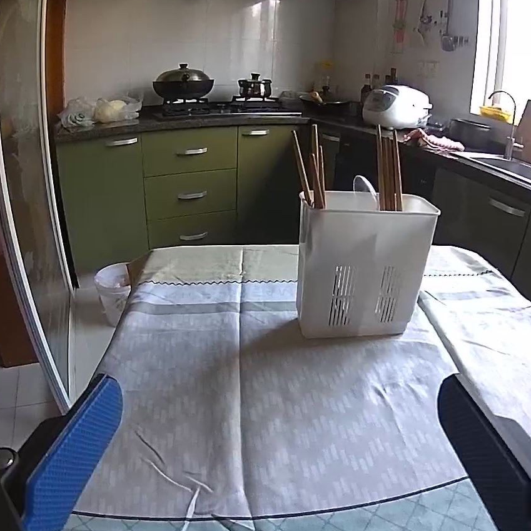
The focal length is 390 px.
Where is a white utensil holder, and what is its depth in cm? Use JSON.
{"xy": [363, 259], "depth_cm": 38.8}
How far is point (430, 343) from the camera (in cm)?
42.9
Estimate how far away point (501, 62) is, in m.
1.452
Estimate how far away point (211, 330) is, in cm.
44.4
